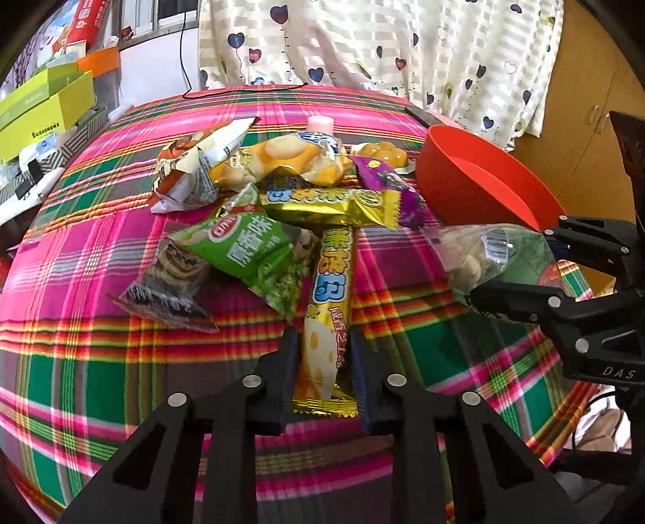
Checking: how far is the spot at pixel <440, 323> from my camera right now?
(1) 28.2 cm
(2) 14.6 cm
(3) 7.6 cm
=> (2) 14.6 cm
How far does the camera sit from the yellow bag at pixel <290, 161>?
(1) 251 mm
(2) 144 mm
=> (2) 144 mm
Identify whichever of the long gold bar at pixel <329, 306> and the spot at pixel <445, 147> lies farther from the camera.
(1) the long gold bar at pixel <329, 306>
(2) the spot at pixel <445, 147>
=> (2) the spot at pixel <445, 147>
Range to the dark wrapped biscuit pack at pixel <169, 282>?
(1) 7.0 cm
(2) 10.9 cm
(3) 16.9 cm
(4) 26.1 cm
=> (2) 10.9 cm
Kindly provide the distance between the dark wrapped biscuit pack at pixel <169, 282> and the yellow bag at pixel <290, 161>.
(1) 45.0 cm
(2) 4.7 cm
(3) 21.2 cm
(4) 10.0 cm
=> (4) 10.0 cm
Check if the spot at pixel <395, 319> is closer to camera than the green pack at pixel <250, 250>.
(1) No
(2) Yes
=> (1) No
